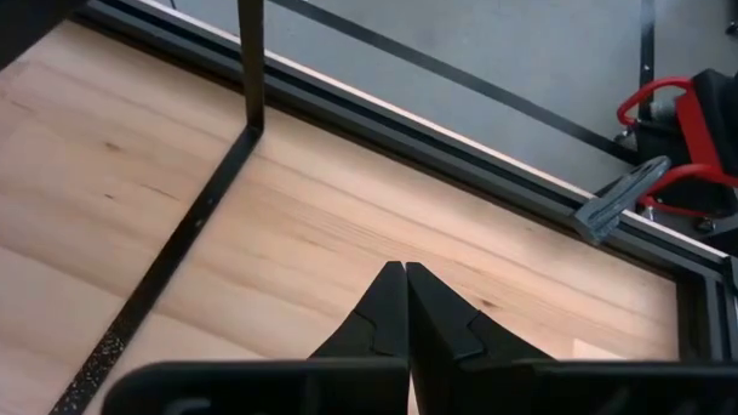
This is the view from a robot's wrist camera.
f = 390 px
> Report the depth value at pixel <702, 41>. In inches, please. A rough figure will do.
79
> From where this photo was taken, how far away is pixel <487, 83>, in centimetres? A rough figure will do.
148
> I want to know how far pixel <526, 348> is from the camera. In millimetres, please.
62
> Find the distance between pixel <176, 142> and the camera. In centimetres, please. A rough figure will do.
22
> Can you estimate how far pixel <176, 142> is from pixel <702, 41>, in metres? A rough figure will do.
2.69
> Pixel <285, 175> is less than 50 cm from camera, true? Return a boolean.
True
